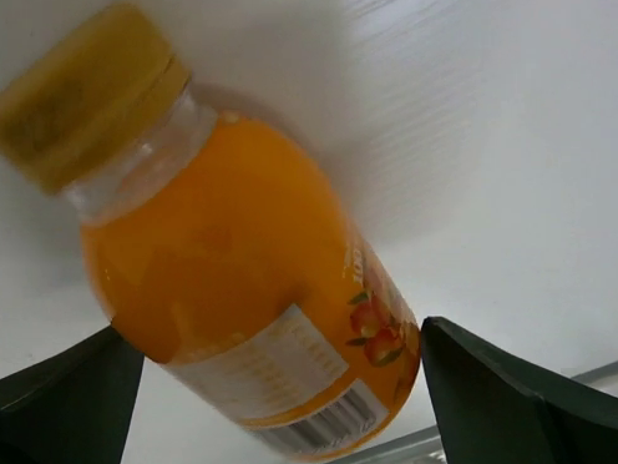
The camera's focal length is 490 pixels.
How far do I need to slide sideways to line up with the bottle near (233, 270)? Report lengths in centimeters. A rough figure will do. Don't use digits.
left one centimetre
